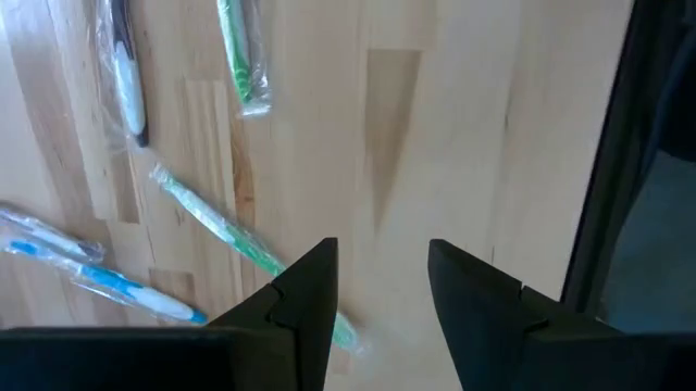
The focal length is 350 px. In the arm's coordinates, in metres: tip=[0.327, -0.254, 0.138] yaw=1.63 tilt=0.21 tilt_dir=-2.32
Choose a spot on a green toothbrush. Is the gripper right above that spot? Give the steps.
Green toothbrush: at (212, 222)
Where the gripper would land: (395, 190)
Offset right in the picture ~ -0.134 m
Offset up in the picture ~ -0.027 m
Picture right, in the arm's axes = (cos(yaw), sin(yaw)) = (cos(1.63), sin(1.63)) = (-0.059, 0.998)
Picture up, in the arm's axes = (-sin(yaw), cos(yaw)) = (-0.998, -0.059)
Move = offset right * picture right + offset up * picture up = -0.134 * (-0.059, 0.998) + (-0.027) * (-0.998, -0.059) = (0.035, -0.132) m
New position = tip + move = (0.327, -0.254) + (0.035, -0.132) = (0.362, -0.386) m
Length of the move = sqrt(0.035**2 + (-0.132)**2) = 0.137 m
Lined up (within 0.02 m)? 0.137 >= 0.02, so no
